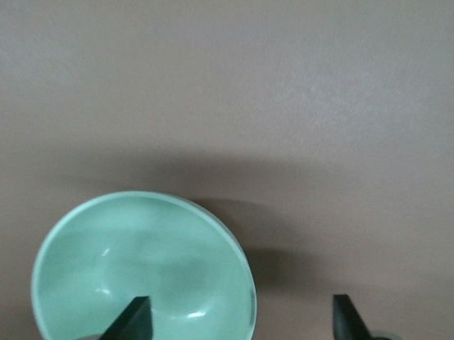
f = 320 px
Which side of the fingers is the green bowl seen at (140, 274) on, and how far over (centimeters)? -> Close to 7.9 cm to the left.
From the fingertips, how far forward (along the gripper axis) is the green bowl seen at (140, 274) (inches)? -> The green bowl seen at (140, 274): 2.6 in.
